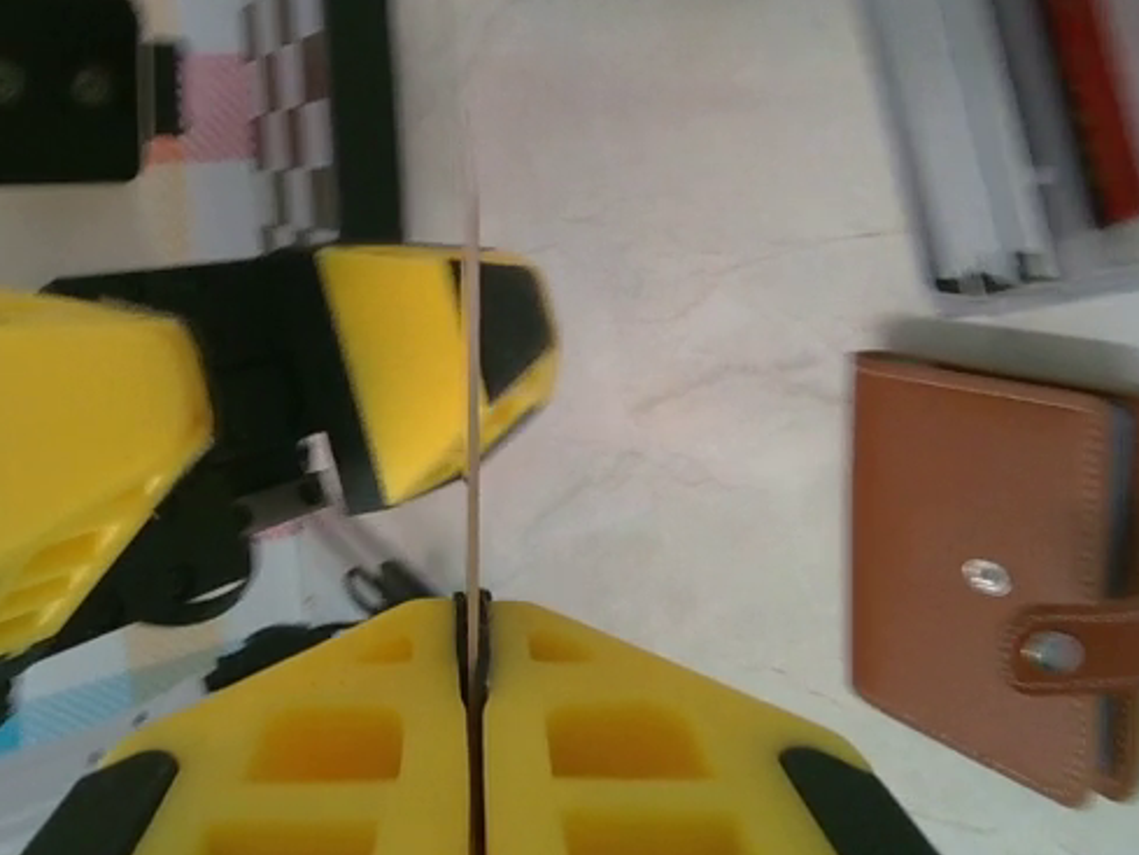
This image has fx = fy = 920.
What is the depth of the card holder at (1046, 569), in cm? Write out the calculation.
Real span: about 10.4 cm
Edge pixels: (1009, 777), (1023, 383)
Apparent span = sqrt((1023 - 1009)^2 + (777 - 383)^2) = 394 px
Depth = focal length * real span / apparent span = 920 * 10.4 / 394 = 24.3 cm
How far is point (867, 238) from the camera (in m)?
0.276
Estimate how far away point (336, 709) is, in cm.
6.9
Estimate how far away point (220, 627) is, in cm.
82.5
